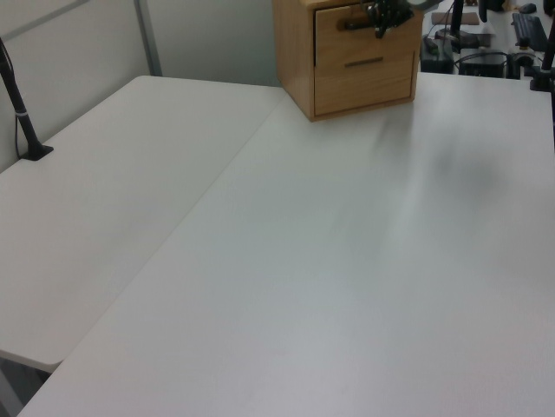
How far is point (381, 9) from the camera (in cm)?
132.6
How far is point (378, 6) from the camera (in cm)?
131.7
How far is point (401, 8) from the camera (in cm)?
129.3
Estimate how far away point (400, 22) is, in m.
1.373
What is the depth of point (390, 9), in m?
1.327
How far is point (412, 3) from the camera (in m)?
1.121
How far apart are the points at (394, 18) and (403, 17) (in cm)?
3.0
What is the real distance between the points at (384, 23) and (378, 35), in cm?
4.3
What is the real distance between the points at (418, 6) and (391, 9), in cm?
22.1
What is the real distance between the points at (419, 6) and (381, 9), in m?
0.223
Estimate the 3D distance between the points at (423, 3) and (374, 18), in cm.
25.6
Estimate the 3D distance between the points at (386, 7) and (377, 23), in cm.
5.6
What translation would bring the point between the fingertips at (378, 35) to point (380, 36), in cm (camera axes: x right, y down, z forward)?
0.3, 0.4, -0.7
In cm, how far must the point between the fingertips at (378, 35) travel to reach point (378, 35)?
1.6
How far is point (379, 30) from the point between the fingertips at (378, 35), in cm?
2.6
